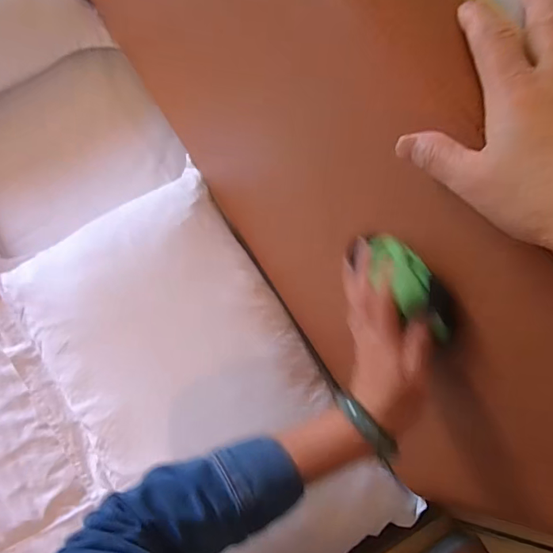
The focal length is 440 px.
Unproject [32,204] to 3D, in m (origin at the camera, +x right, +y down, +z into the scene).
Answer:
(-0.514, -0.141, 0.954)

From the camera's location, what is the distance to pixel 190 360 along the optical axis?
0.660 m

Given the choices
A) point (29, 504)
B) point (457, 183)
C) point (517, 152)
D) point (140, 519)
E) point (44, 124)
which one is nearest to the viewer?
point (517, 152)

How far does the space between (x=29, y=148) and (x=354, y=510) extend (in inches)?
38.38

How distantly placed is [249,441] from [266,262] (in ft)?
1.465

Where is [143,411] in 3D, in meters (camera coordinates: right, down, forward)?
(-0.200, 0.203, 0.630)

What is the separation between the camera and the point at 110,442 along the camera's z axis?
0.648m

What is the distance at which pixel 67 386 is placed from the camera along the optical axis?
69.7 centimetres

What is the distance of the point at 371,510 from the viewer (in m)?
0.646

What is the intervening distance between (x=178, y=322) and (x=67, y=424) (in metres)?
0.261

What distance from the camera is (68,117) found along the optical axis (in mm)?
1014

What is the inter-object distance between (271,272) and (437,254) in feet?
1.565

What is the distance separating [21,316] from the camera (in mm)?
749

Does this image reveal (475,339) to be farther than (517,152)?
Yes

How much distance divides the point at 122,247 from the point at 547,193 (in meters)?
0.629

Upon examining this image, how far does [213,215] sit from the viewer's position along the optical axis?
796 millimetres

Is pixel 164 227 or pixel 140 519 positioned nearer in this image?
pixel 140 519

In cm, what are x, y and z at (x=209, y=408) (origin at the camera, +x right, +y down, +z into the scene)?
(-10.4, 20.6, 65.2)

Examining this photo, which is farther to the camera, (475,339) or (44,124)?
(44,124)

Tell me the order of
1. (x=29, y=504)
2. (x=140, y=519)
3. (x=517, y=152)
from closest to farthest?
1. (x=517, y=152)
2. (x=140, y=519)
3. (x=29, y=504)

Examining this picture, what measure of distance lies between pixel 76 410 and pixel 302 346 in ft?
1.261

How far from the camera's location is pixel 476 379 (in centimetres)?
34.5

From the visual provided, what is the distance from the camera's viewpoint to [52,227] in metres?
0.922
